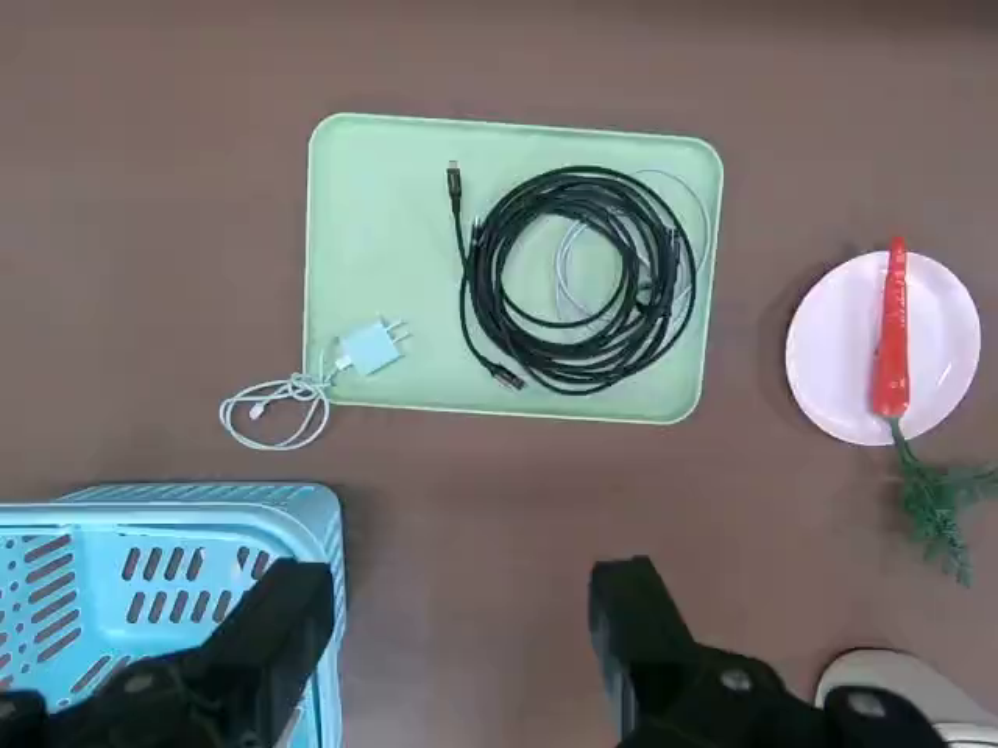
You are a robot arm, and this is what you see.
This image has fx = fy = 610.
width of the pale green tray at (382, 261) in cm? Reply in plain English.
To fit around the pale green tray at (382, 261), the fingers should spread 26.8 centimeters.
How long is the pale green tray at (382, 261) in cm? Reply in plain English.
Judging from the image, the pale green tray at (382, 261) is about 37.7 centimeters long.
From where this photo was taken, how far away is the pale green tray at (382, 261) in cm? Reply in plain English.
The pale green tray at (382, 261) has a depth from the camera of 56.3 centimeters.
